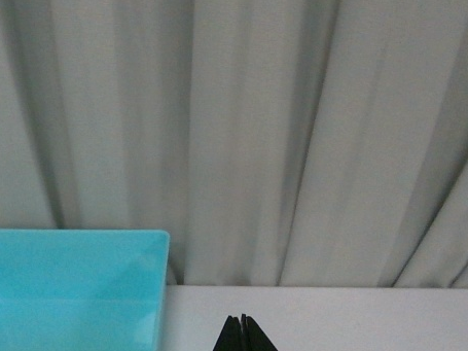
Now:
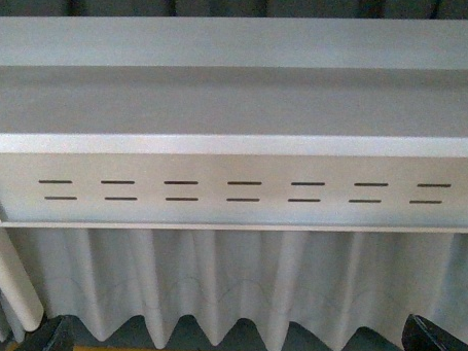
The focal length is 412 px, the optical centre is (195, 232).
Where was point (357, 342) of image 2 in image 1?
out of view
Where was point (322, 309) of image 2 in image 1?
hidden
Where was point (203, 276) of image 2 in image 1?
hidden
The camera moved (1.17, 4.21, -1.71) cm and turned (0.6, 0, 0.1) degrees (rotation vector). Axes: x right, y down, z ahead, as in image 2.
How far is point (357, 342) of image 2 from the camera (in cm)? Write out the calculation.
Match in image 1: out of view, so can't triangulate
Estimated depth ≈ 81.9 cm
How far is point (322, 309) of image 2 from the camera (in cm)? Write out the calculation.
Match in image 1: hidden, so can't triangulate
Estimated depth ≈ 76.2 cm
